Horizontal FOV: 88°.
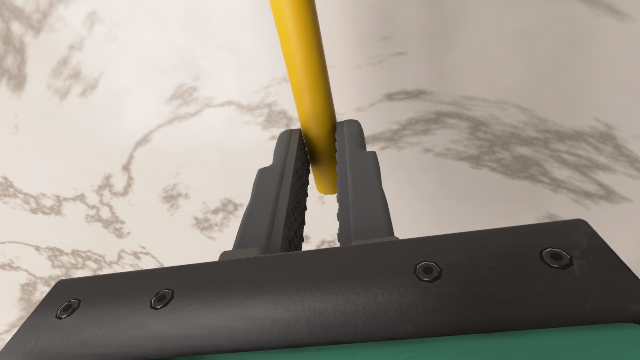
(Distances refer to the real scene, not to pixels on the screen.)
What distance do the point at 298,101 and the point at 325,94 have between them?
0.037 feet

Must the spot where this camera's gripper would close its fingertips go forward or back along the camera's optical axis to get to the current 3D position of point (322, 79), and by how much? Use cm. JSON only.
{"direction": "back", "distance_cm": 2.1}

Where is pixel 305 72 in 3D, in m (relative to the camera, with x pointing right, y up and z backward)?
(-0.005, 0.041, -0.127)

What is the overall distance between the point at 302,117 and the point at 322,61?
0.079 ft

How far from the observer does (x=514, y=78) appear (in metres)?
0.228

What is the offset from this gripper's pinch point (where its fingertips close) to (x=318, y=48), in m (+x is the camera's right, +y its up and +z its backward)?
(-0.002, 0.033, 0.027)

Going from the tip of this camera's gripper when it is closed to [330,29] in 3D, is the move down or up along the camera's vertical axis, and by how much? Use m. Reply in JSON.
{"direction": "up", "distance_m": 0.080}

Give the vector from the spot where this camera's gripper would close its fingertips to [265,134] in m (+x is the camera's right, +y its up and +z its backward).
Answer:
(-0.043, 0.019, -0.108)

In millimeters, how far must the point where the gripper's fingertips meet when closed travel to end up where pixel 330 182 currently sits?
19

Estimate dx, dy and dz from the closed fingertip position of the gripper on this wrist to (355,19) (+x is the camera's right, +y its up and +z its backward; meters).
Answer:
(0.021, 0.085, -0.059)

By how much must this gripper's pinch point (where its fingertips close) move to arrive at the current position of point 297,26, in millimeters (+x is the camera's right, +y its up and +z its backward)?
(-9, 38, 34)

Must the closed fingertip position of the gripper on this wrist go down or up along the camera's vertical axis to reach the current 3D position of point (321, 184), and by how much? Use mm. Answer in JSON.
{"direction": "down", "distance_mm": 19}

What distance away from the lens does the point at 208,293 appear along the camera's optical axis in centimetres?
6.4

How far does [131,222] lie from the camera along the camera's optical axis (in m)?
0.319

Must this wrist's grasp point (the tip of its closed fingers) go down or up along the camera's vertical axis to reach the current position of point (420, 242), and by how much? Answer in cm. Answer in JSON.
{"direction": "down", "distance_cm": 2.8}

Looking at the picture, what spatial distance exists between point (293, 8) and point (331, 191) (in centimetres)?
8.0

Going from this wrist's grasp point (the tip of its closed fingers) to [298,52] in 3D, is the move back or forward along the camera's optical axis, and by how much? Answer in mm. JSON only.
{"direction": "back", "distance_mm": 29}

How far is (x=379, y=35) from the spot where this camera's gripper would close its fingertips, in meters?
0.106

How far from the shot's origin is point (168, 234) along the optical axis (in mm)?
327

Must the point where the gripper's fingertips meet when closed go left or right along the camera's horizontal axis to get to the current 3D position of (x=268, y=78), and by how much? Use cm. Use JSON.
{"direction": "left", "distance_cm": 3.7}
